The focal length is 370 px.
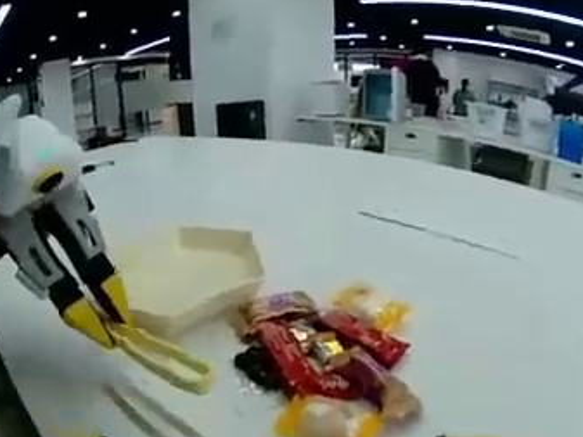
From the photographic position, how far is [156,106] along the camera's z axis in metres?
5.95

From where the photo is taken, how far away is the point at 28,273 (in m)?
0.22

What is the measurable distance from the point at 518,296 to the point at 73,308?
0.47 metres

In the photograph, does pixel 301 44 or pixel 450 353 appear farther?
pixel 301 44

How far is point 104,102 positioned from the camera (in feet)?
18.99

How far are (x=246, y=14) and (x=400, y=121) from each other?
1.68 metres

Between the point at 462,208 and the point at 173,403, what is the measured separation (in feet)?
2.19

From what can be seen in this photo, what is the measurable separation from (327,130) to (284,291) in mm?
3332

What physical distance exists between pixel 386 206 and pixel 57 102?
21.509ft

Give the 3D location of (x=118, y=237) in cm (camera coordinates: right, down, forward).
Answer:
(-28.6, 2.4, 55.8)

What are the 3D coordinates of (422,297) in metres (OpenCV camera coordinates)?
(0.150, 0.086, 0.386)

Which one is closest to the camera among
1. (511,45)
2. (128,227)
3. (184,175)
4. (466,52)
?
(128,227)

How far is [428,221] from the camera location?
61.7cm

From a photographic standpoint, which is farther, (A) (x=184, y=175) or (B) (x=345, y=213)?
(A) (x=184, y=175)

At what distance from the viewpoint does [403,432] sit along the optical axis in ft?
0.71

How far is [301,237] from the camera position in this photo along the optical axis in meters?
0.55

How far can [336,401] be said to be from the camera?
222 millimetres

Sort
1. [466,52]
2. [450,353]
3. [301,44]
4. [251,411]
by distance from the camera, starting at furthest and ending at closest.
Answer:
[466,52]
[301,44]
[450,353]
[251,411]

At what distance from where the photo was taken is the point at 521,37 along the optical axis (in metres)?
4.84

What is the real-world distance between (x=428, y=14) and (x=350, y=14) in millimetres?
1376

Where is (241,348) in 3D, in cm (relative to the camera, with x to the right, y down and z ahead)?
(-4.5, 11.5, 30.8)

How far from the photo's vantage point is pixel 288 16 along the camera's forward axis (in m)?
2.96

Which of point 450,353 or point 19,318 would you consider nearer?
point 450,353
